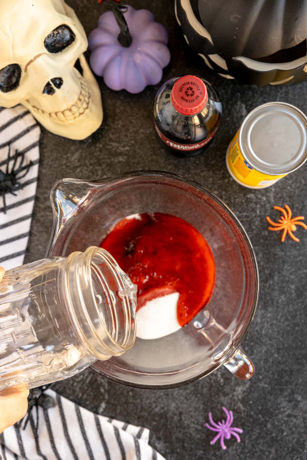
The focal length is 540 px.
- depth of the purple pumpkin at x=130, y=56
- 0.583 m
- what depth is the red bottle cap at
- 0.485 m
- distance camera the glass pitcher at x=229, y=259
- 0.566 m
